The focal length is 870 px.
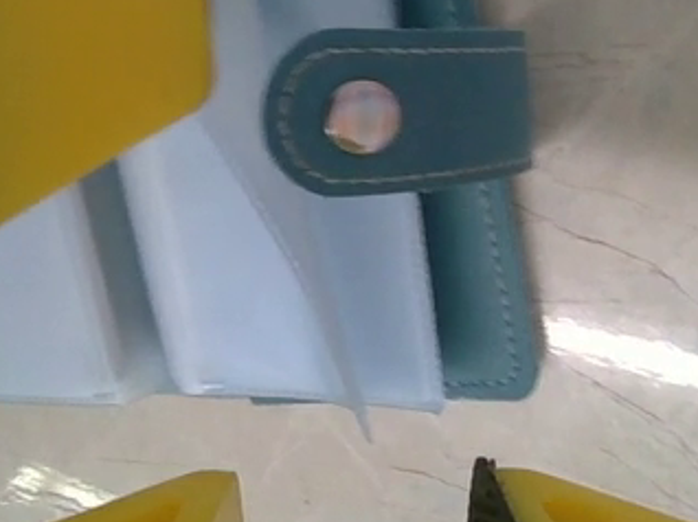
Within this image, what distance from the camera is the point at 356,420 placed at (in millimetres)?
175

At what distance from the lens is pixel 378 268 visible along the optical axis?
14.9 centimetres

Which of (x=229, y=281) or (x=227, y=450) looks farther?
(x=227, y=450)

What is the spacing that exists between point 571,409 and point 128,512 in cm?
9.8

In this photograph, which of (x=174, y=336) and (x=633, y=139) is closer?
(x=633, y=139)

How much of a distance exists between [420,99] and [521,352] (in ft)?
0.20

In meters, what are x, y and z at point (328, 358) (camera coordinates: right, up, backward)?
(-0.004, -0.017, -0.158)

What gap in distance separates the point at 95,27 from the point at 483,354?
0.330 feet

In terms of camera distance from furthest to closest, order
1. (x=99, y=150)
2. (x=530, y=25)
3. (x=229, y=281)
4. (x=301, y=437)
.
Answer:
(x=301, y=437), (x=229, y=281), (x=530, y=25), (x=99, y=150)

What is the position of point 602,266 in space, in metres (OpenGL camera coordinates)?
(0.043, -0.001, -0.147)

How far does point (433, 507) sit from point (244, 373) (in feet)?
0.15

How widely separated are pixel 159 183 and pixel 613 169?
8.1 centimetres

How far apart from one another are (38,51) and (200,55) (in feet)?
0.08

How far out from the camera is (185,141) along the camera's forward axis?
0.512 feet

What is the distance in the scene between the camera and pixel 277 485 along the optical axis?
7.45 inches

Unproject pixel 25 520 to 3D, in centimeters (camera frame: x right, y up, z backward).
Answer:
(-8.2, -6.6, -22.4)

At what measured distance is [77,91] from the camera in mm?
71

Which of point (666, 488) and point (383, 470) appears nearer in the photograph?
point (666, 488)

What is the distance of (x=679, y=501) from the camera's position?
156 mm

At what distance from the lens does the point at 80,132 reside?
7.2 cm

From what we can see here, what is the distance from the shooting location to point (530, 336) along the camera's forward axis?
153 mm

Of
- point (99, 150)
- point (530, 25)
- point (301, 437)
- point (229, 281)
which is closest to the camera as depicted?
point (99, 150)

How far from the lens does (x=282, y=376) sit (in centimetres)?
16.4
